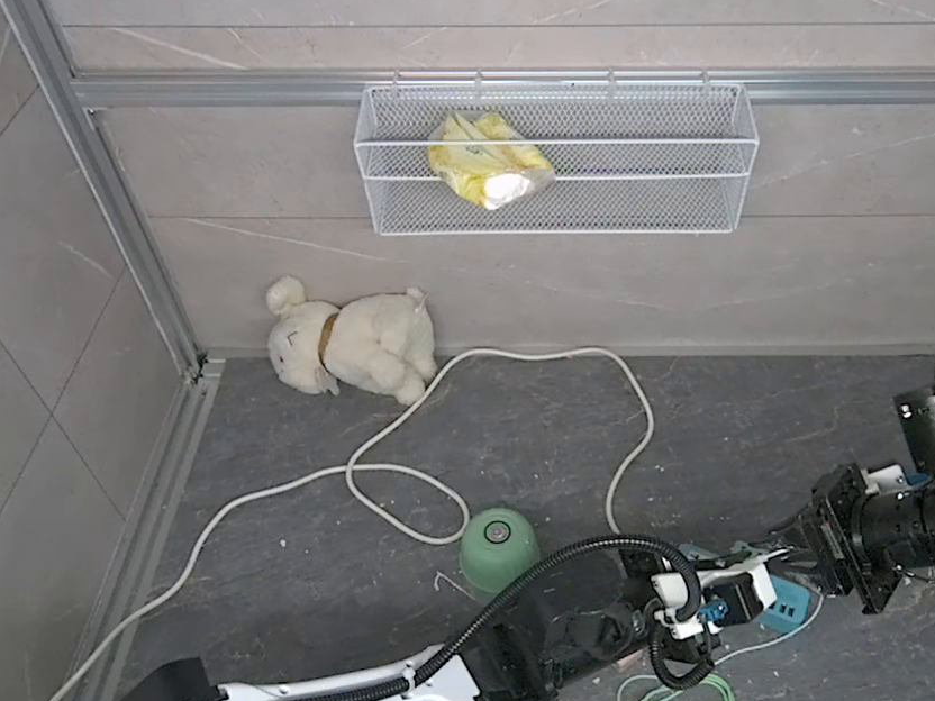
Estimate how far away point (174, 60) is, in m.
0.926
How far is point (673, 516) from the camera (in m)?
1.052
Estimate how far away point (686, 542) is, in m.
1.013
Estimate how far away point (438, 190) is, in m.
0.896
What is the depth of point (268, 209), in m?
1.076
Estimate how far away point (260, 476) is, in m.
1.097
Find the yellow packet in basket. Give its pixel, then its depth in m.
(480, 153), 0.871 m
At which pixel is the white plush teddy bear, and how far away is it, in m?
(380, 342), 1.112 m
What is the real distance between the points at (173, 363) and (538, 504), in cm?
61.6
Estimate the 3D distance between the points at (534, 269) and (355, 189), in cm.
32.2
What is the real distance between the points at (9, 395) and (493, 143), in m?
0.580
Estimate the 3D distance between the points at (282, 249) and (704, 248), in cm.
58.0
